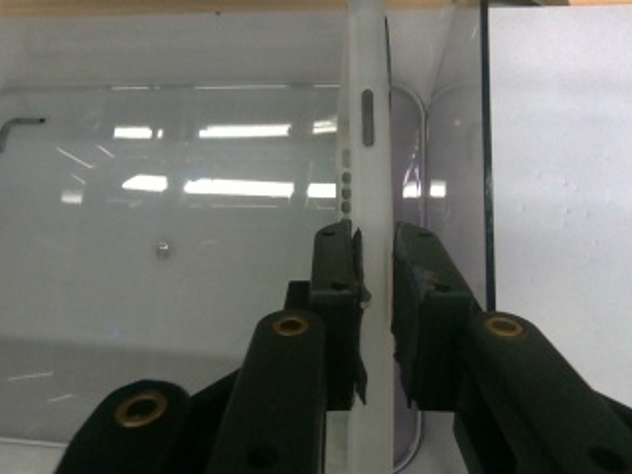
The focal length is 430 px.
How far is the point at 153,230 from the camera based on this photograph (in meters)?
0.196

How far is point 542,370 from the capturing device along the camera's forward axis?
2.34 inches

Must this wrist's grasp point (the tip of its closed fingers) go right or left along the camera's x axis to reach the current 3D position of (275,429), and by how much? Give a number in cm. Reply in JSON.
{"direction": "left", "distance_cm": 1.7}

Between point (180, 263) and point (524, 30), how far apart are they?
0.616ft

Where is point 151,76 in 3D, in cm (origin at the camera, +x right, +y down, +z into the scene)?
(-8.1, -7.9, 21.3)

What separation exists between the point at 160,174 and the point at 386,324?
15.0 centimetres

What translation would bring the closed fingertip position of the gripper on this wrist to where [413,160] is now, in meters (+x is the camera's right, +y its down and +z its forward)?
(0.030, -0.039, 0.074)

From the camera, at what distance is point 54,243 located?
20.1cm

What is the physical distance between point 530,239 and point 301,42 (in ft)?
0.452

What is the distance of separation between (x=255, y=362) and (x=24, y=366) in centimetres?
17.9

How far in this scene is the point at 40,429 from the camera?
0.184 meters

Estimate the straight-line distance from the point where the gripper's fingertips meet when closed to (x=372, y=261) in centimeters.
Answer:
2.3

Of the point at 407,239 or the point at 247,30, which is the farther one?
the point at 247,30

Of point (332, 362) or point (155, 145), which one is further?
point (155, 145)

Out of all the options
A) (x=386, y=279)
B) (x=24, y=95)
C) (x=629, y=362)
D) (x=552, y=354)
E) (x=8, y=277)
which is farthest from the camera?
(x=24, y=95)

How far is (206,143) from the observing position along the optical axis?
201 mm

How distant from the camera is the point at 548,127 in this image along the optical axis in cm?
18.1

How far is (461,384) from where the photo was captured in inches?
2.92

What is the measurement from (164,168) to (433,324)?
6.42 inches

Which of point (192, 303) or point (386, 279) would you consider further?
point (192, 303)

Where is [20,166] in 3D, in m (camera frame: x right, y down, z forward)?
(-0.144, -0.034, 0.212)

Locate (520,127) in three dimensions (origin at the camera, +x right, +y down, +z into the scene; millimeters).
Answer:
(89, -48, 183)

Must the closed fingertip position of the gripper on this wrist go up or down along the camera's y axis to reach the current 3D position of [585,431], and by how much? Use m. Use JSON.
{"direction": "down", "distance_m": 0.016}

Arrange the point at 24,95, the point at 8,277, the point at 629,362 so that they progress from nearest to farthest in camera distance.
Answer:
the point at 629,362, the point at 8,277, the point at 24,95

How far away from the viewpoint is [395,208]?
0.599ft

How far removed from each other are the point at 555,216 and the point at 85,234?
0.206 metres

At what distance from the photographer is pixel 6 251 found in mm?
204
